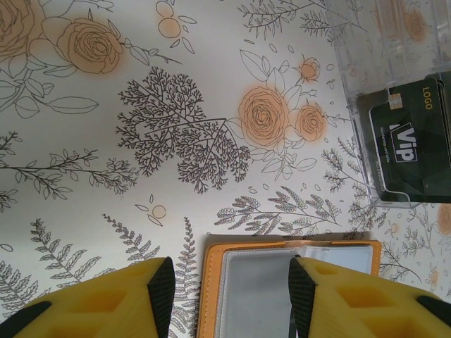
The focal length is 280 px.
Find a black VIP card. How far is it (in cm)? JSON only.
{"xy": [404, 134], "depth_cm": 20.5}
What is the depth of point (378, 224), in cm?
24.2
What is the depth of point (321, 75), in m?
0.207
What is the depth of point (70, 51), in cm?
13.0
